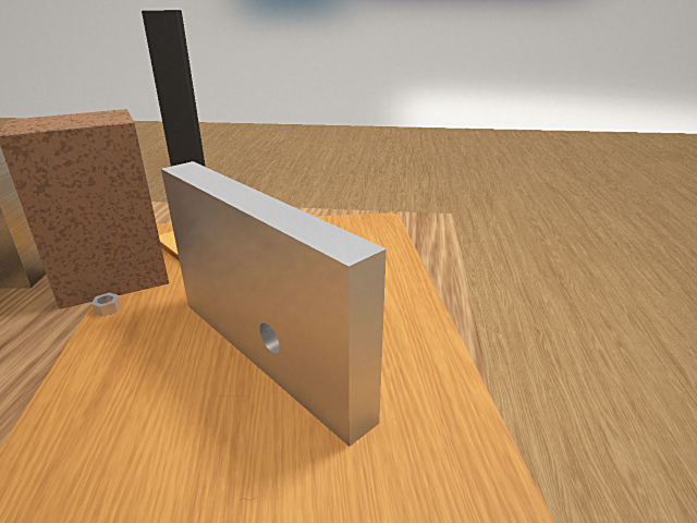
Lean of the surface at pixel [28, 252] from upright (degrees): 0
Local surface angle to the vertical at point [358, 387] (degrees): 0
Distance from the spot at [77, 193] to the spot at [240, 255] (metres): 0.170
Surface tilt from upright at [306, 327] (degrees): 0
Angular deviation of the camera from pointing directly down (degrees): 61
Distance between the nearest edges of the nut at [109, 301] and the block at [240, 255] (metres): 0.059
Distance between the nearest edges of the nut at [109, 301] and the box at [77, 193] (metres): 0.009
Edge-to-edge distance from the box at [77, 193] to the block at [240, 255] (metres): 0.047
